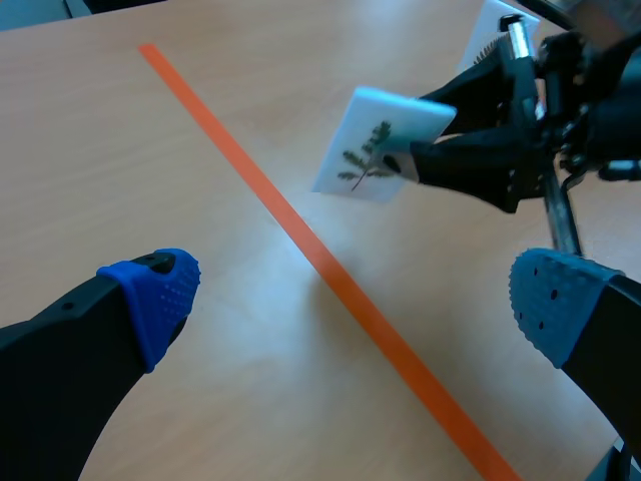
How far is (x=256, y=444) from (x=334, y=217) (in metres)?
0.186

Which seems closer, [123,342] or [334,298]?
[123,342]

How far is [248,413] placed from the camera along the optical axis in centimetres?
25.3

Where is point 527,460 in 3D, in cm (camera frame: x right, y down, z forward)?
(13.3, 13.9, 25.4)

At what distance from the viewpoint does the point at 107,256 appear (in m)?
0.303

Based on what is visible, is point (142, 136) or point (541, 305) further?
point (142, 136)

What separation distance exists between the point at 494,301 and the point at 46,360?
0.311 m

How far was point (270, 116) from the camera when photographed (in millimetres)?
404

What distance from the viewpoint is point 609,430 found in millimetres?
270

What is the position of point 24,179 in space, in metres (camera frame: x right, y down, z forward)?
(-0.256, -0.058, 0.333)

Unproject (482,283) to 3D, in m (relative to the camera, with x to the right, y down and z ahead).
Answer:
(0.130, 0.029, 0.322)

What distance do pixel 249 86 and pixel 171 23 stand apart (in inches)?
6.02

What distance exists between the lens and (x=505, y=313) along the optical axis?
0.310 meters

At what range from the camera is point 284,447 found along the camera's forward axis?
0.804ft

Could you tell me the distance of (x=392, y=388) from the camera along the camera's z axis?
271mm

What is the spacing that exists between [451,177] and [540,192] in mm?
45

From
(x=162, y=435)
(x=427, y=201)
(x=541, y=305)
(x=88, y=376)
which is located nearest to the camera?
(x=88, y=376)

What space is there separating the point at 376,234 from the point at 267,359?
0.452 feet

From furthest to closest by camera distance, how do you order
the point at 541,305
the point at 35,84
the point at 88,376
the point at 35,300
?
1. the point at 35,84
2. the point at 35,300
3. the point at 541,305
4. the point at 88,376

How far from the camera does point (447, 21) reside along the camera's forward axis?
1.762 feet

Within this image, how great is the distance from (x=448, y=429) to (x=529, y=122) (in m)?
0.195

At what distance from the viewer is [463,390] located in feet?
0.901
